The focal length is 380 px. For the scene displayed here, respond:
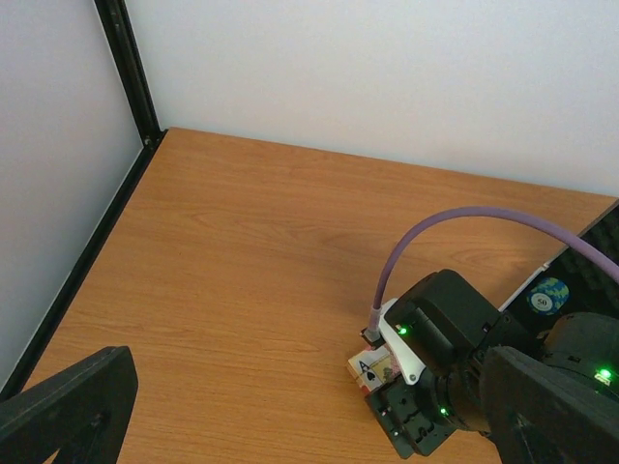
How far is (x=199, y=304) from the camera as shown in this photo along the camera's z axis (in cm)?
49.5

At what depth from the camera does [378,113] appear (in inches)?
24.94

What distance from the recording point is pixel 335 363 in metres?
0.465

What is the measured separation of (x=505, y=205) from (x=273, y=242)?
0.414 metres

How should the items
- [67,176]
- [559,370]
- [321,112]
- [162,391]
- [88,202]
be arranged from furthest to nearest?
[321,112]
[88,202]
[67,176]
[162,391]
[559,370]

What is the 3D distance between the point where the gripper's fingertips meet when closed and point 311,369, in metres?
0.385

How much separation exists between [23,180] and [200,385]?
12.61 inches

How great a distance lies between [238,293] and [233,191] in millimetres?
187

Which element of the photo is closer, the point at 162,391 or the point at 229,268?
the point at 162,391

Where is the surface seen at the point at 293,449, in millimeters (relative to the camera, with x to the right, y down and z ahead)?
(-13, 232, 405)

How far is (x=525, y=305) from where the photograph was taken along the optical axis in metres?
0.522

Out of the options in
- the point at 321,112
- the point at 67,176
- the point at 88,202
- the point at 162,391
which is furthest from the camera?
the point at 321,112

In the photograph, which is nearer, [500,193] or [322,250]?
[322,250]

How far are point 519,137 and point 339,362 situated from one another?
19.02 inches

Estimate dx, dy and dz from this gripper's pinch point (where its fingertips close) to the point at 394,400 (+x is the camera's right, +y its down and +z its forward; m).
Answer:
(0.081, 0.120, 0.253)

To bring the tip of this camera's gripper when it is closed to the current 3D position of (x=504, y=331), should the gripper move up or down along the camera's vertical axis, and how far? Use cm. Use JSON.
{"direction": "down", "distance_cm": 3.3}

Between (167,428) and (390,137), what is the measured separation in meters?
0.551

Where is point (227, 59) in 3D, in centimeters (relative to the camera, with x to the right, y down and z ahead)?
(-12.3, -27.5, 59.2)

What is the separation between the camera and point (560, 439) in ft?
0.219

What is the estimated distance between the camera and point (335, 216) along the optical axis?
60.8 centimetres

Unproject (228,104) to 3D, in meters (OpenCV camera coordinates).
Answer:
(-0.134, -0.226, 0.659)

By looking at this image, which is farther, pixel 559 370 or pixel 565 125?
pixel 565 125

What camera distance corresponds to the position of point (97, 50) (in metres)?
0.546

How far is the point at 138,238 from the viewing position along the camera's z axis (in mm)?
548

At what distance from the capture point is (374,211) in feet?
2.045

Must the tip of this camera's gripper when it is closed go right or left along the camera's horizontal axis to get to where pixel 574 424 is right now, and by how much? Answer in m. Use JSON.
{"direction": "right", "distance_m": 0.045}

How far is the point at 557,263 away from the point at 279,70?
496mm
